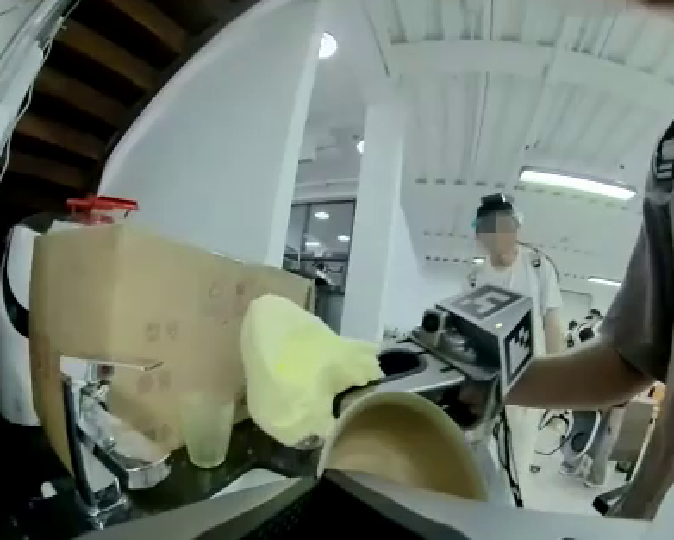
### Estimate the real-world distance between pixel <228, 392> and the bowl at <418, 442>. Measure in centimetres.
43.7

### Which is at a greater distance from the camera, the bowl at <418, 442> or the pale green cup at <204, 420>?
pale green cup

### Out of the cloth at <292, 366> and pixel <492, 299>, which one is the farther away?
pixel <492, 299>

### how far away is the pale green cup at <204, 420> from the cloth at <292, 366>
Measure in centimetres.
26.5

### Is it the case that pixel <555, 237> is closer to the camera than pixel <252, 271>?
No.

